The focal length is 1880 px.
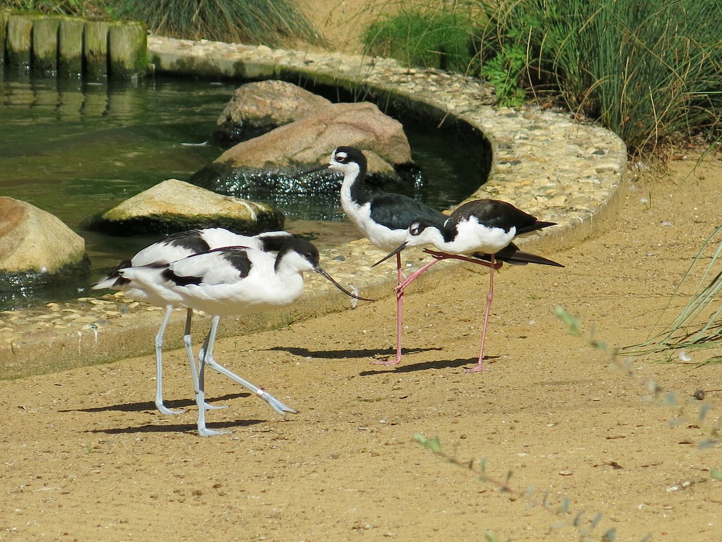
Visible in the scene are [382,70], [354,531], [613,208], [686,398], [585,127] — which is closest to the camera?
[354,531]

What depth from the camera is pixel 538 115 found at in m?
20.4

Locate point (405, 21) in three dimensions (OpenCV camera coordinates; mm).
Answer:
(667, -3701, 27937)

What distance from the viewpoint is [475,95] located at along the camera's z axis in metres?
22.8

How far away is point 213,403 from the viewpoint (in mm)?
10234

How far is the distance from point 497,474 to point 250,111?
15.6 meters

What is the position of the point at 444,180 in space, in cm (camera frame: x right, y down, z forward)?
(92, -99, 2062)

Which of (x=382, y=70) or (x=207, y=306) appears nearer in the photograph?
(x=207, y=306)

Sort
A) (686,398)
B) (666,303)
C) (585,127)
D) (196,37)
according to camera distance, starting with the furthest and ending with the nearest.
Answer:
1. (196,37)
2. (585,127)
3. (666,303)
4. (686,398)

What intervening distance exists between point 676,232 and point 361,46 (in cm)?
1721

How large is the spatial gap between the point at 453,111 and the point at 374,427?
539 inches

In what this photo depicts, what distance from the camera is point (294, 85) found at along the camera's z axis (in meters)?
22.7

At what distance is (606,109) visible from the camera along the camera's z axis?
19203 millimetres

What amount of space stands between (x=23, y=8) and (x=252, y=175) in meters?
12.7

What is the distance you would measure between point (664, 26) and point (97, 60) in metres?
12.2

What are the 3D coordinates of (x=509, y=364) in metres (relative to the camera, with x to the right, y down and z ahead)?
(0.85, 0.53, 10.75)

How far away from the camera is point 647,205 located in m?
17.3

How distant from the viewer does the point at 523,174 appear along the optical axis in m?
17.0

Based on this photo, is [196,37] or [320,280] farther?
[196,37]

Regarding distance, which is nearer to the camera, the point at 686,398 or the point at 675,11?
the point at 686,398

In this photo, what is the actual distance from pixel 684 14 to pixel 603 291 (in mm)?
6285

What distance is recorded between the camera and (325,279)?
13.0m

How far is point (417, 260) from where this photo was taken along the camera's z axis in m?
13.8
